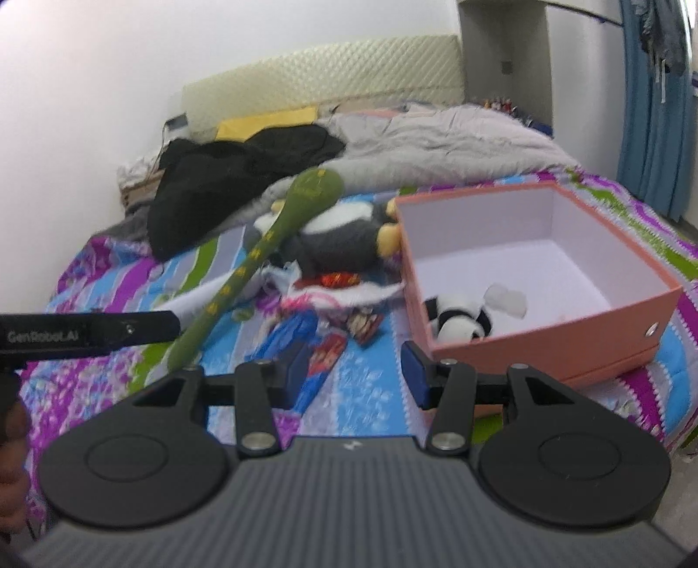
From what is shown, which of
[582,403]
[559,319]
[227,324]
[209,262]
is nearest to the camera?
[582,403]

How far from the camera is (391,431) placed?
0.987 feet

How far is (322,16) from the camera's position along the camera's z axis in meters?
1.552

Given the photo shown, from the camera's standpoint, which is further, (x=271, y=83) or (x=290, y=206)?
(x=271, y=83)

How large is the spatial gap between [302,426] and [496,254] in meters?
0.426

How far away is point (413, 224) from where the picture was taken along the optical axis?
21.37 inches

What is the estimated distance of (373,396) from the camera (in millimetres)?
346

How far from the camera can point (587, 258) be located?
421 mm

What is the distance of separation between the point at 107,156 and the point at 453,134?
6.315 ft

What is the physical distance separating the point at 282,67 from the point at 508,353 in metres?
2.019

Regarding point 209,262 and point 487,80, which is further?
point 487,80

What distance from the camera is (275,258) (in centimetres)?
54.0

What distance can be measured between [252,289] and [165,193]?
18.31 inches

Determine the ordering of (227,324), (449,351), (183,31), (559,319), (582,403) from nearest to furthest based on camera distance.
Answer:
1. (582,403)
2. (449,351)
3. (559,319)
4. (227,324)
5. (183,31)

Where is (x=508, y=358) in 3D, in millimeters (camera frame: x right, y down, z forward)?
(132, 75, 248)

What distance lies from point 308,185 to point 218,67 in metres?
1.800

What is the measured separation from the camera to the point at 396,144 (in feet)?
3.217

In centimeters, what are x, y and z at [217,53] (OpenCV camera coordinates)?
(-88.4, -140.2, 161.4)

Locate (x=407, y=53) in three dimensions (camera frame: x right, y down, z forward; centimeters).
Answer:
(33.1, -134.1, 166.9)

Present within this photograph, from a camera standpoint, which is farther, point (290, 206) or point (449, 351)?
point (290, 206)

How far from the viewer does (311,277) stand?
21.09 inches

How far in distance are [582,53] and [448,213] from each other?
188.8 cm

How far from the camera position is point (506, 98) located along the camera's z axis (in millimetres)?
1833
